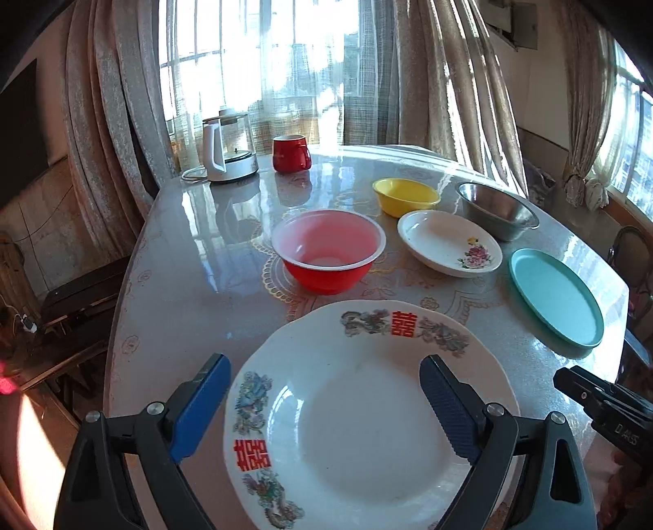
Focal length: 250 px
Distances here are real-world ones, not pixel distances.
* **distance the point at [188, 472] to the point at [410, 363]:** 0.193 m
* **distance the point at [270, 293] to the point at [152, 304]:** 0.150 m
* **distance the point at [346, 85] to the point at [518, 341]:** 1.181 m
